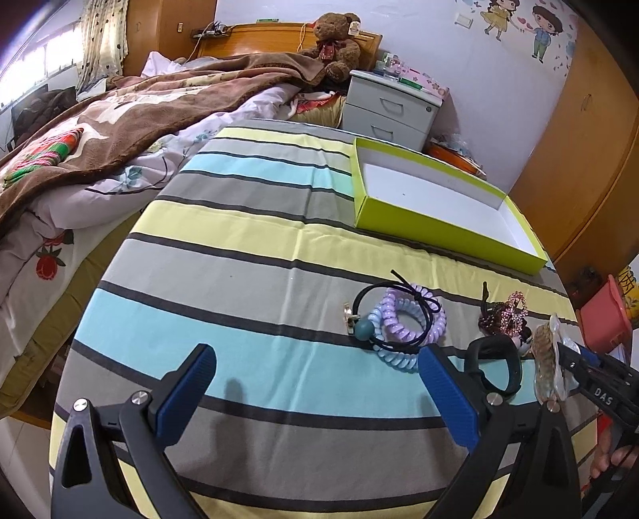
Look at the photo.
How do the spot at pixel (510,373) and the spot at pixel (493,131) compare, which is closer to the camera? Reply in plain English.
The closer one is the spot at pixel (510,373).
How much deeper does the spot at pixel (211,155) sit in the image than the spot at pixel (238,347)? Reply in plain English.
It's 12 centimeters deeper.
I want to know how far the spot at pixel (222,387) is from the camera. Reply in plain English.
I'd estimate 12 centimeters.
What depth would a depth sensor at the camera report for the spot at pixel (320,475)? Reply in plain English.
Approximately 10 centimeters.
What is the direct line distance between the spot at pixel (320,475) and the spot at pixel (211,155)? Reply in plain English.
My estimate is 33 centimeters.
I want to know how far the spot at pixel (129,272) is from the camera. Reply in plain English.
About 15 centimeters from the camera.
